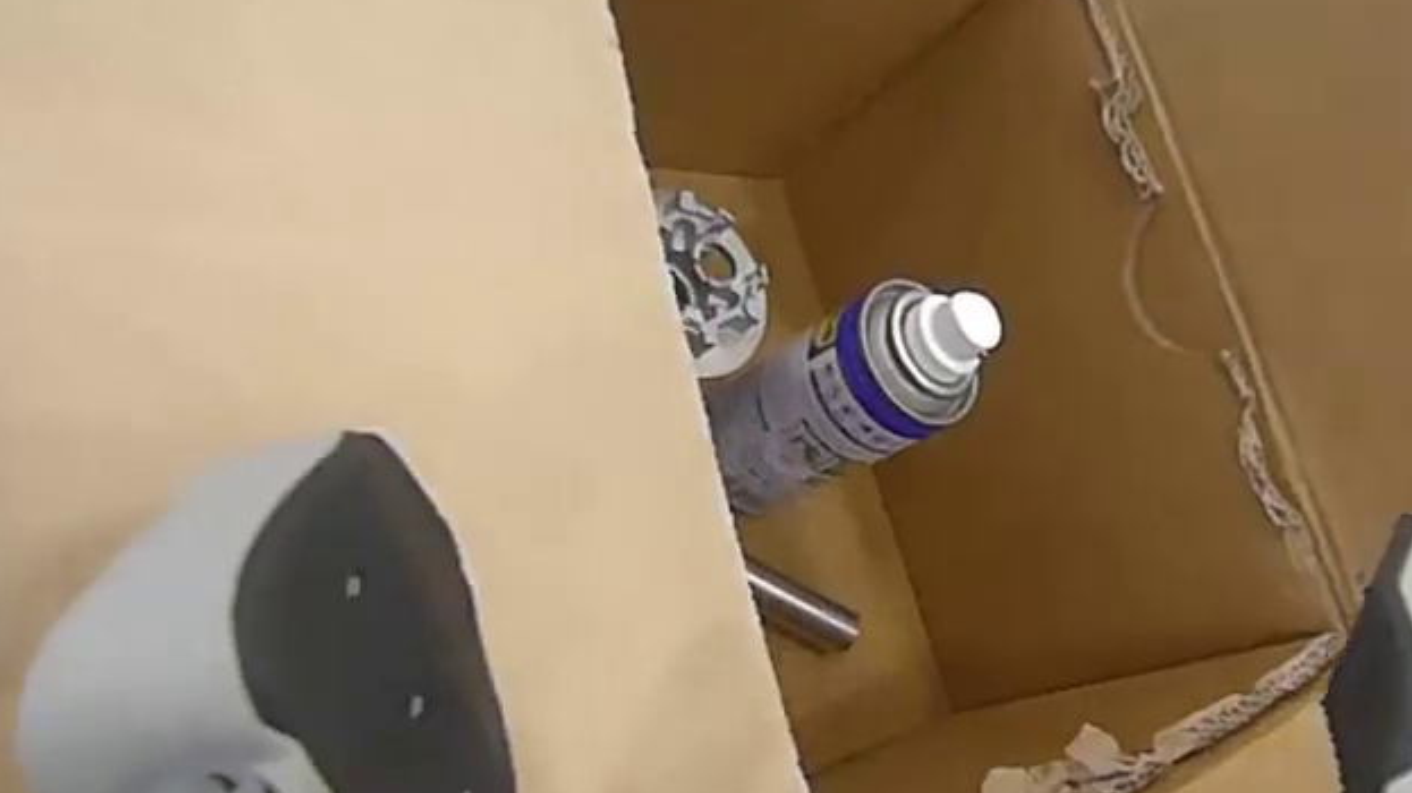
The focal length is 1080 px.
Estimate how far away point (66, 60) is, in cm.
12.3
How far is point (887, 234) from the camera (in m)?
0.400
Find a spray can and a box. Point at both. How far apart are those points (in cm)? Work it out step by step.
Spray can: at (875, 379), depth ≈ 29.4 cm
Box: at (232, 5), depth ≈ 13.8 cm
Offset across the image ≈ 9.5 cm
Depth offset = 29.4 - 13.8 = 15.6 cm
Distance = √(offset across the image² + depth offset²) = √(9.5² + 15.6²) = 18.3 cm
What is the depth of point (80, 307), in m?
0.118
